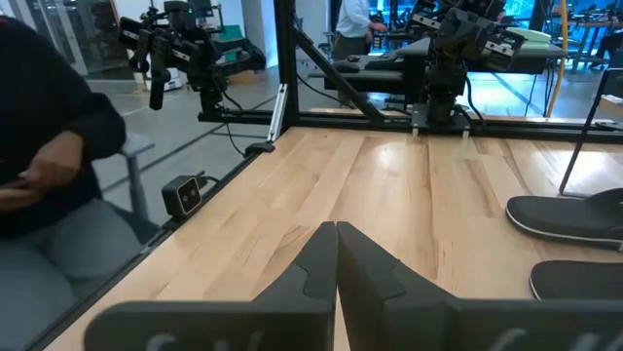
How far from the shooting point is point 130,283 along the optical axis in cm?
34.5

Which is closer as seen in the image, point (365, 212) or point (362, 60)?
point (365, 212)

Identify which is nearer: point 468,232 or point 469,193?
point 468,232

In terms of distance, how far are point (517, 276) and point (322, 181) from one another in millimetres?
304

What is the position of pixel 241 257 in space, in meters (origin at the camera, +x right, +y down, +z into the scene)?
(-0.080, 0.096, 0.375)

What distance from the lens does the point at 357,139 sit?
28.27 inches

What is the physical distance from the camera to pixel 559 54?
86.1 centimetres

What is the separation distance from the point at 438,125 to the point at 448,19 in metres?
0.261

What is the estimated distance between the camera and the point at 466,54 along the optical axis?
508 mm

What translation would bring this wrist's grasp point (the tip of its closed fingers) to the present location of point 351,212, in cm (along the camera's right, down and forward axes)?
(5.1, 3.2, 34.3)

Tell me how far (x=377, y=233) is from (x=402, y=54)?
2.765 feet

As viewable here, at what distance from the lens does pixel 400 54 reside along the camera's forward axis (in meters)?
1.060

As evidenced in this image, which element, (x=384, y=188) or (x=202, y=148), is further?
(x=202, y=148)

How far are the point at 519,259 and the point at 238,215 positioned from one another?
357 mm

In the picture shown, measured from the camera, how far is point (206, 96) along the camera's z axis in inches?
34.37

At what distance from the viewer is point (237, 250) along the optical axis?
1.273 feet

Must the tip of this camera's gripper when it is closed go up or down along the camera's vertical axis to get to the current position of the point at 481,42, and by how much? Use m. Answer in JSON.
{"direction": "up", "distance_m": 0.233}

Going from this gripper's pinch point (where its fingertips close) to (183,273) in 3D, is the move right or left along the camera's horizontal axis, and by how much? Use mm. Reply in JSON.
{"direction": "left", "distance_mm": 153}

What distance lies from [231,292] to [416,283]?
0.299 meters

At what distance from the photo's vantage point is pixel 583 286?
310 mm

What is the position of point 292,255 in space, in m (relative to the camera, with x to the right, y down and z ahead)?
(-0.020, 0.094, 0.374)

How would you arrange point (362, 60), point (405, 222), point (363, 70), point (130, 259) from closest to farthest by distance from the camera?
point (130, 259), point (405, 222), point (363, 70), point (362, 60)

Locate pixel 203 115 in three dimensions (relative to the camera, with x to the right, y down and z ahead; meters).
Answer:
(-0.301, -0.176, 0.899)

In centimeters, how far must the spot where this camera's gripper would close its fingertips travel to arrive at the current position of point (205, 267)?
29.8

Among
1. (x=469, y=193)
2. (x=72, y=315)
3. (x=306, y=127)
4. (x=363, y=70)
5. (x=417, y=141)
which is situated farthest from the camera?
(x=363, y=70)

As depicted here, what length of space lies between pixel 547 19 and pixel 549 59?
0.244 m

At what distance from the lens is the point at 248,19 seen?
17.276 feet
